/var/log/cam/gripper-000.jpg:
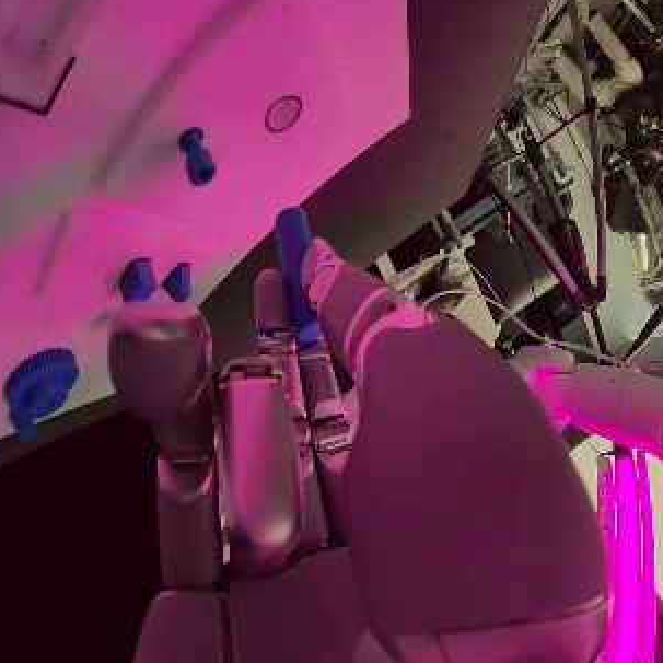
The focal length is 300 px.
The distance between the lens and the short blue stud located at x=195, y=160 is 12.2 centimeters.
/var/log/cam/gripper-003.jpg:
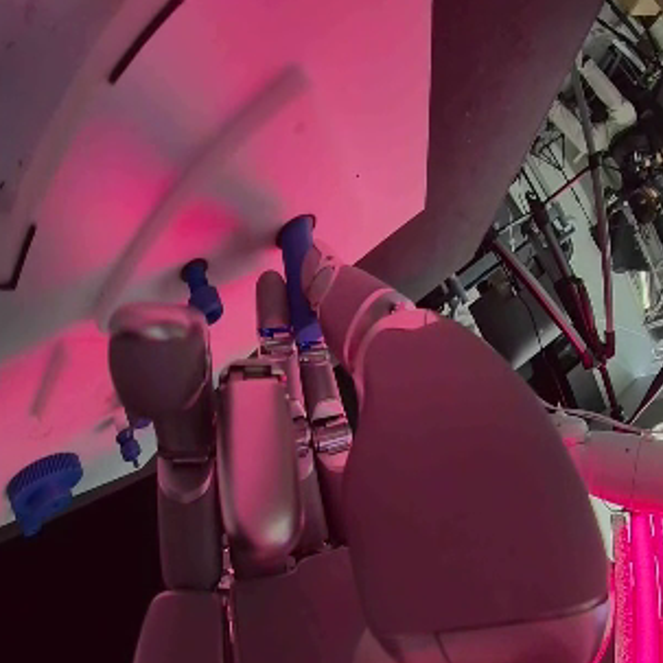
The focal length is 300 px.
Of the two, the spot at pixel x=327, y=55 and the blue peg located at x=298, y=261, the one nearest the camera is the spot at pixel x=327, y=55.
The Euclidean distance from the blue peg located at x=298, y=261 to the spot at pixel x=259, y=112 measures 5.6 centimeters.
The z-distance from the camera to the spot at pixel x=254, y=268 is 15.2 centimeters.
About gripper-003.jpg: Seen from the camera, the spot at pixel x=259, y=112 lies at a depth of 8.5 centimeters.
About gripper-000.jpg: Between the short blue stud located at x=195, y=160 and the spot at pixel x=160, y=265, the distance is 9.1 centimeters.
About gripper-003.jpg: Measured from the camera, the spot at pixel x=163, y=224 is 9.5 centimeters away.
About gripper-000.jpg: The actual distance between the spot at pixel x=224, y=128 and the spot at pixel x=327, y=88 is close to 6.2 centimeters.
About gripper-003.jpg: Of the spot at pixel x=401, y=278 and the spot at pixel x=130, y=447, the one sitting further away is the spot at pixel x=401, y=278.
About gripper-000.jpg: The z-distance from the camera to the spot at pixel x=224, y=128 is 13.5 centimeters.
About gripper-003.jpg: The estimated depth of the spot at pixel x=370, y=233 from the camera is 21.0 centimeters.
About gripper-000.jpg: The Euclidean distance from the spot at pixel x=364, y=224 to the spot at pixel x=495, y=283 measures 123.0 centimeters.
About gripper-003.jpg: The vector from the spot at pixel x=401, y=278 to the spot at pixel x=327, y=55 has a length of 31.1 centimeters.
